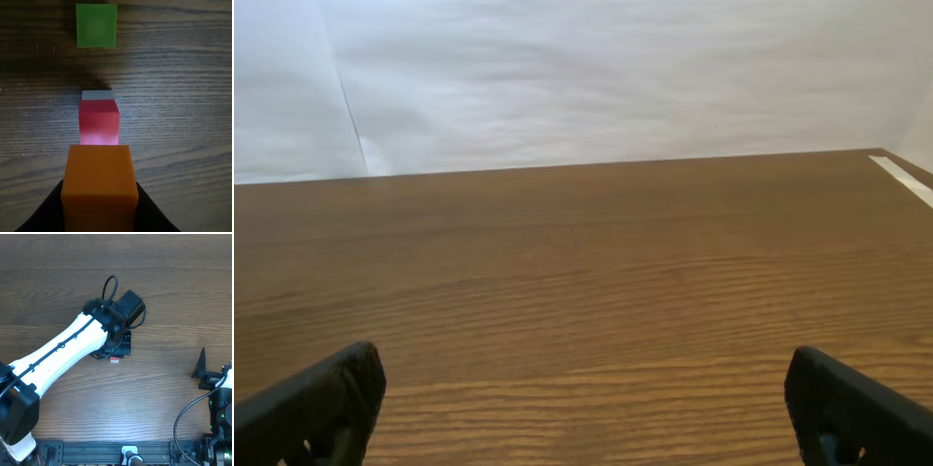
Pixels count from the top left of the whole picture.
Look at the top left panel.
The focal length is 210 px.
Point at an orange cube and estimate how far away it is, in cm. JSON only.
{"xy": [100, 187], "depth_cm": 7.4}
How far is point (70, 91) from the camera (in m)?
0.175
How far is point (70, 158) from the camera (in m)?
0.086
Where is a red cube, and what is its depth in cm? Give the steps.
Position in the image: (100, 121)
Edge pixels: (79, 122), (119, 122)
Apparent span = 119 - 79 = 40 px
Real span ≈ 2.5 cm
Depth = focal length · real span / apparent span = 210 · 2.5 / 40 = 13.1 cm
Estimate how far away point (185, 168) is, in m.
0.210
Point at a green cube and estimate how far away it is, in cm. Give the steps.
Position in the image: (95, 24)
Edge pixels: (77, 25), (116, 25)
Apparent span = 116 - 77 = 39 px
Real span ≈ 2.5 cm
Depth = focal length · real span / apparent span = 210 · 2.5 / 39 = 13.5 cm
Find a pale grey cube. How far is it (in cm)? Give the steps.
Position in the image: (97, 95)
Edge pixels: (82, 95), (113, 95)
Apparent span = 113 - 82 = 31 px
Real span ≈ 2.5 cm
Depth = focal length · real span / apparent span = 210 · 2.5 / 31 = 16.9 cm
